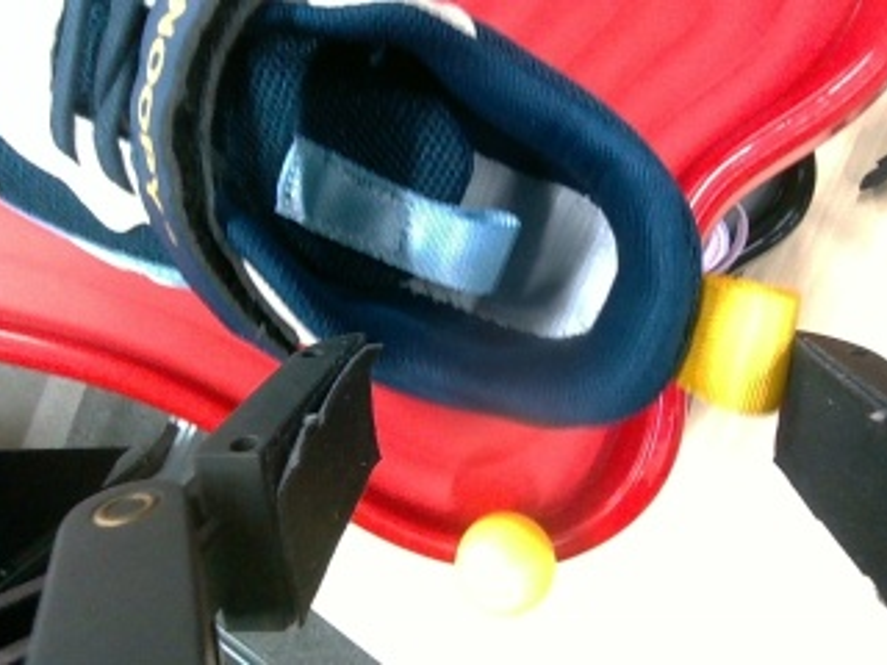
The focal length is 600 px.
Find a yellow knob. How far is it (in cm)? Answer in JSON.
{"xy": [503, 561], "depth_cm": 18.1}
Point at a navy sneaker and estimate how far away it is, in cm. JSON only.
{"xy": [414, 209], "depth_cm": 13.7}
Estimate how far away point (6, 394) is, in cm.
154.2
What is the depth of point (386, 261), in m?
0.14
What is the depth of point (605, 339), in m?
0.11
